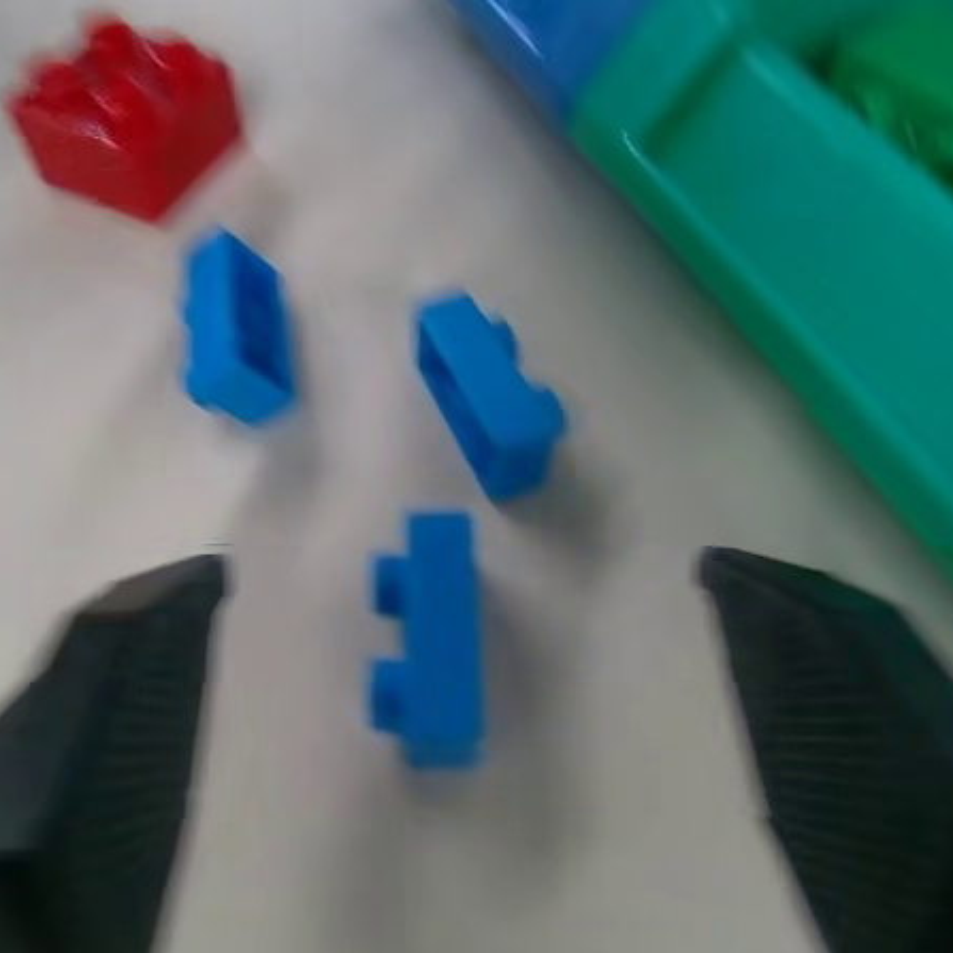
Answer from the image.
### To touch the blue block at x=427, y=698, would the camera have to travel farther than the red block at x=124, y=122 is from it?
no

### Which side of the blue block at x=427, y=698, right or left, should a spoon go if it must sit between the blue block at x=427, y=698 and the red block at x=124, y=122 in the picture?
left

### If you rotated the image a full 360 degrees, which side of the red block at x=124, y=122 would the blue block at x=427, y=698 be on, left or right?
right

